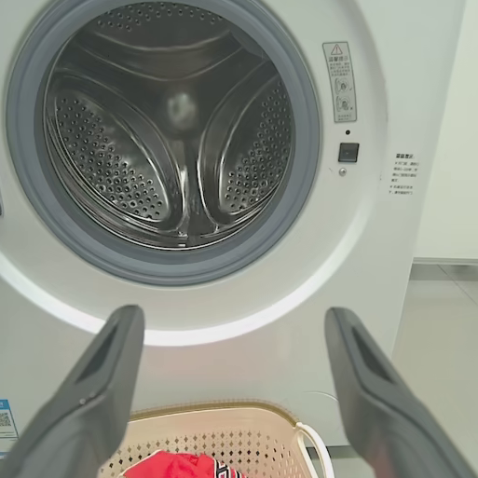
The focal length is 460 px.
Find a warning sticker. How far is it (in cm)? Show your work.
Position in the image: (335, 47)
Endpoints: (335, 42), (347, 122)
Size in pixels = √((347 − 335)² + (122 − 42)²) = 81 px
Actual size ≈ 7.3 cm
Distance from the camera = focal length × actual size ÷ size in pixels = 460 × 7.3 ÷ 81 = 41.5 cm
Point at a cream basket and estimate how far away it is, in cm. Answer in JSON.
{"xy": [248, 433], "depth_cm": 57.9}
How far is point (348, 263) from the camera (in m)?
0.513
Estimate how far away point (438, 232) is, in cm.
115.0
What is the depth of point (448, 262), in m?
1.195
